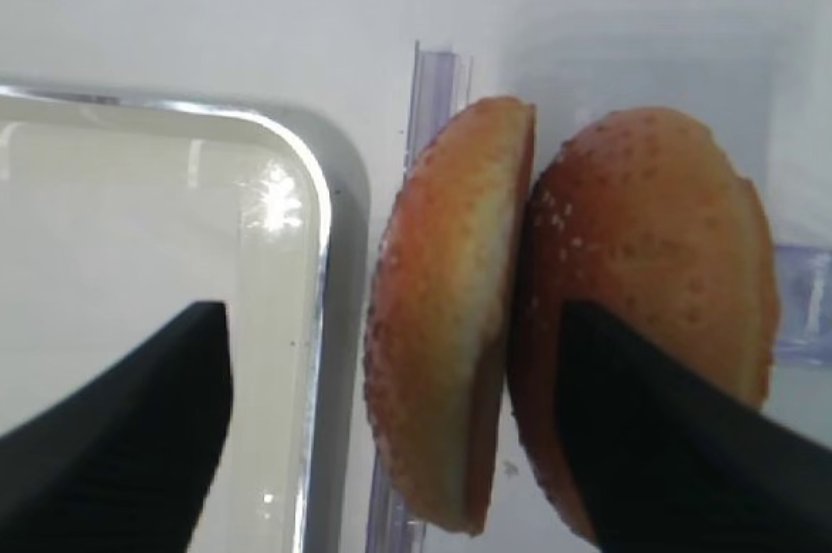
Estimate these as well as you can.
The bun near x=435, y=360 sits 1.1 cm from the gripper's fingertips.
